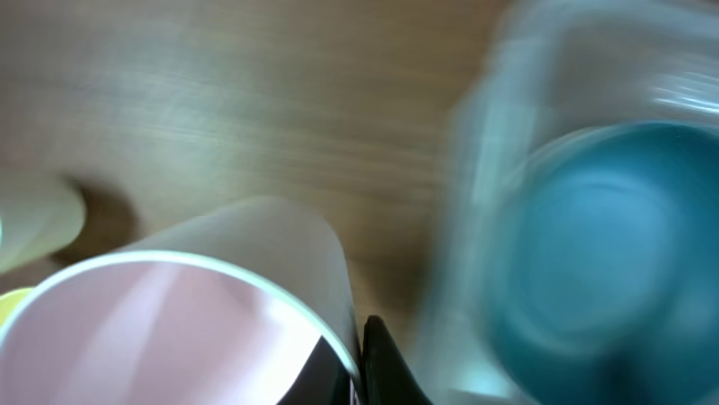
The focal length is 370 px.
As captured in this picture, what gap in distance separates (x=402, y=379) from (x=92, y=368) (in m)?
0.091

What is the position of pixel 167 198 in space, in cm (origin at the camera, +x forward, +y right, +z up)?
(28.4, -15.0, 0.4)

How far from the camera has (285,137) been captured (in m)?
0.285

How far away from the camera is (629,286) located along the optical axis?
0.914 feet

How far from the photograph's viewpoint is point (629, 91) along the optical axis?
29.2cm

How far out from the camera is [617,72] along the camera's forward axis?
0.957ft

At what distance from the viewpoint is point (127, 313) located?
0.379 feet

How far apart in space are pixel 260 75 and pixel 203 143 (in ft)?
0.223

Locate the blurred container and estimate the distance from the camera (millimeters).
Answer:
(482, 146), 291 millimeters

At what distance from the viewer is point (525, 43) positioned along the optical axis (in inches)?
11.34

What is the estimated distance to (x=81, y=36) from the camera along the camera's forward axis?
0.898 ft

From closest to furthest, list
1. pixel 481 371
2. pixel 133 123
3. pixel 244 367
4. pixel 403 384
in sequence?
pixel 403 384
pixel 244 367
pixel 133 123
pixel 481 371

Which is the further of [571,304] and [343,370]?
[571,304]

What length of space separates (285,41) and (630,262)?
0.314 m

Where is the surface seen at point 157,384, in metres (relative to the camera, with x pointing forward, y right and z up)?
(0.113, -0.063, -0.056)

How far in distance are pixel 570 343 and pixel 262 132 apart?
294 mm

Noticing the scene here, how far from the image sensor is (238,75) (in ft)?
0.920

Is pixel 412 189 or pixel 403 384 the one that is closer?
pixel 403 384
